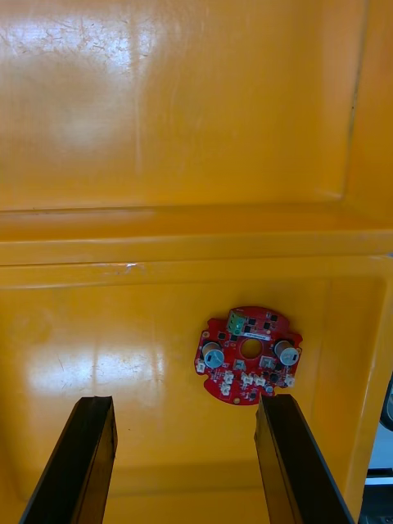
[request] I want to know how far the board is from the camera.
1. 63.1 centimeters
2. 27.8 centimeters
3. 41.9 centimeters
[reply] 2.
[request] Does the board measure less than 20 centimeters from side to side?
1. Yes
2. No
[reply] 1.
